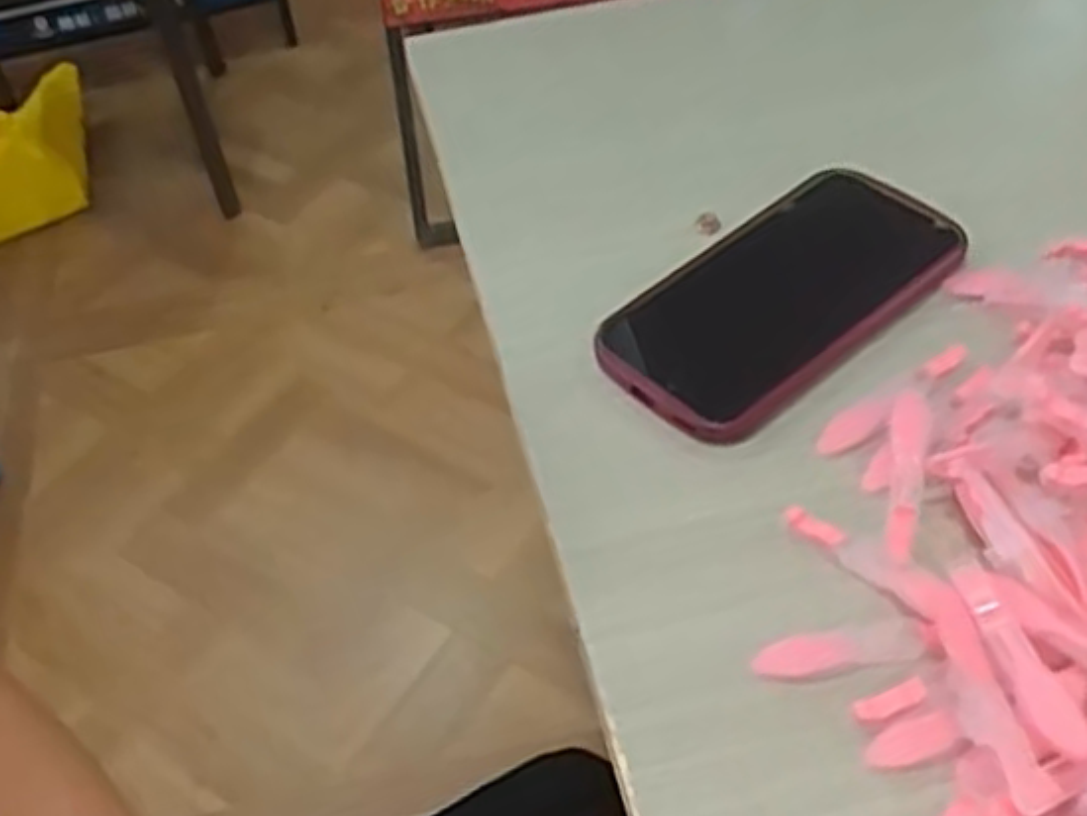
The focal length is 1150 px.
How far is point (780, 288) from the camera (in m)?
0.490
